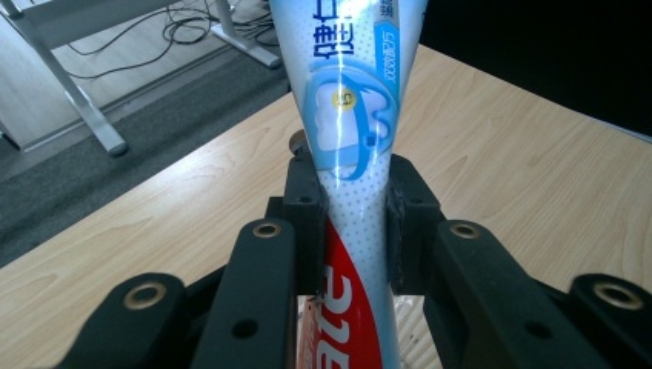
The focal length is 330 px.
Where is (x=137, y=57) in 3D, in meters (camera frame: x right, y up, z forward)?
(-0.881, 0.595, 1.549)

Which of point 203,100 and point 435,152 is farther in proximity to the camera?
point 203,100

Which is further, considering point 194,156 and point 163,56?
point 163,56

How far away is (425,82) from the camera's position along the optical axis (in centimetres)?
42.4

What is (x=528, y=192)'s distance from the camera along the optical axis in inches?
12.48

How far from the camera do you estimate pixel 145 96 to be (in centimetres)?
139.2

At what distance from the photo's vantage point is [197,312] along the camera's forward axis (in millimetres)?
67

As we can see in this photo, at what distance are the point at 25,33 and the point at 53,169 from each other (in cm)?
45.2

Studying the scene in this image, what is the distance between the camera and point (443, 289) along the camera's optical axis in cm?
7.4

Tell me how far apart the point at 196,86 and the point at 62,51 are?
76.0cm

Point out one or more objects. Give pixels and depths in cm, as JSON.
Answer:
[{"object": "tube", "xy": [351, 125], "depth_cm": 8.8}]

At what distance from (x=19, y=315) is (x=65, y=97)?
4.937 ft

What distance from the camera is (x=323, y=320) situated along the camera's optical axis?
0.286ft

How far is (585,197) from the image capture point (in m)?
0.312

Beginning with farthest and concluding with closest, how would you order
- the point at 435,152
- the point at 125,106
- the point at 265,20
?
1. the point at 265,20
2. the point at 125,106
3. the point at 435,152

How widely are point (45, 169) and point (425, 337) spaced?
1.415m

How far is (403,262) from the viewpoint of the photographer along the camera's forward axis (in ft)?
0.270

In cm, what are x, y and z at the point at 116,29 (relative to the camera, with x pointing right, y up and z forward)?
(-108.5, 80.0, 170.9)
